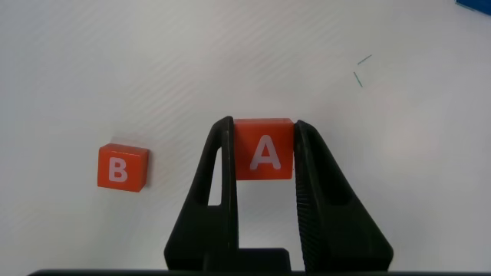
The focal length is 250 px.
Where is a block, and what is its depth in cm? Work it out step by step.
Pixel: (123, 159)
Endpoints: (98, 164), (146, 171)
Apparent span = √((146 − 98)² + (171 − 164)²) = 49 px
True span ≈ 3.3 cm
Distance from the camera = focal length × true span ÷ apparent span = 250 × 3.3 ÷ 49 = 16.8 cm
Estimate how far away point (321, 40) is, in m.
0.173
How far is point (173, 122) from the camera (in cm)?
18.2
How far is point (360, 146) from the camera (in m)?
0.190
